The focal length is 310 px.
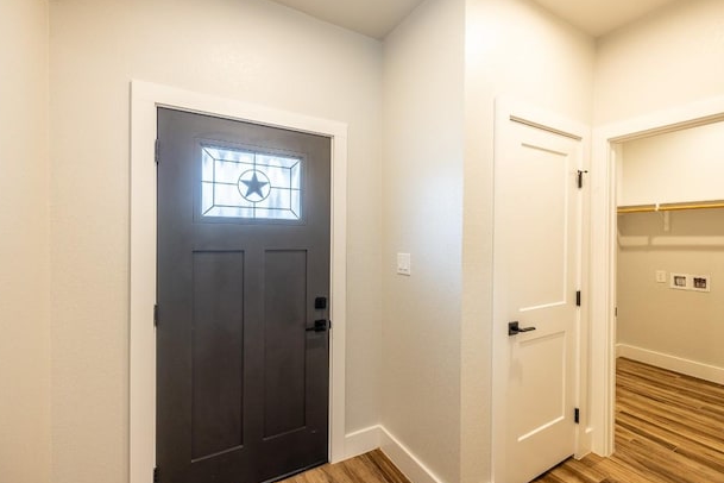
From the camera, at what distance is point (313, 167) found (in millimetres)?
1920

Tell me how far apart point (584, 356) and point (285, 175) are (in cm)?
226

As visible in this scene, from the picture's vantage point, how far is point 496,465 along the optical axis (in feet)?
5.49

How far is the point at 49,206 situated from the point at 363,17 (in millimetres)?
1930

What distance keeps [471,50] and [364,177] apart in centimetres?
94

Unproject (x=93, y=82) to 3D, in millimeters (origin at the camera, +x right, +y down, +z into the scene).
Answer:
(-1216, -718, 1403)

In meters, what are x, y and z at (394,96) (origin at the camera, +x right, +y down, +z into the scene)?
(0.21, -0.96, 2.07)

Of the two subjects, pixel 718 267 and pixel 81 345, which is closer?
pixel 81 345

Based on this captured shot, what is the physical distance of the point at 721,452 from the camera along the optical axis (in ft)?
6.81

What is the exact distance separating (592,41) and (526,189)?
1.29m

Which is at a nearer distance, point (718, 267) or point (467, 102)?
point (467, 102)

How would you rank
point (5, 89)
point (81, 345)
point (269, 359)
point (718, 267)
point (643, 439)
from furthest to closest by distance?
point (718, 267) > point (643, 439) > point (269, 359) > point (81, 345) > point (5, 89)

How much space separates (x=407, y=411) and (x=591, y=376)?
129 centimetres

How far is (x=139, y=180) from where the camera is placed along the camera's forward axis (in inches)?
57.7

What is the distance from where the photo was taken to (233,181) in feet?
5.57

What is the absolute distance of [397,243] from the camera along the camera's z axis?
6.66ft

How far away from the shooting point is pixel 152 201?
4.91 ft

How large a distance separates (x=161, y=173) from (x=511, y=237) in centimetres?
186

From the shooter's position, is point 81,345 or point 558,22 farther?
point 558,22

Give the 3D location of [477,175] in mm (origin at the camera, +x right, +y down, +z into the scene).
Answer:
(598, -342, 1606)

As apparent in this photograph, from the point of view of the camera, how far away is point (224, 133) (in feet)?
5.47

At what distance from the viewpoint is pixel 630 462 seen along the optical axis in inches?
78.9

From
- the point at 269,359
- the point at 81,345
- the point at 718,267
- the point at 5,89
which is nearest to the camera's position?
the point at 5,89
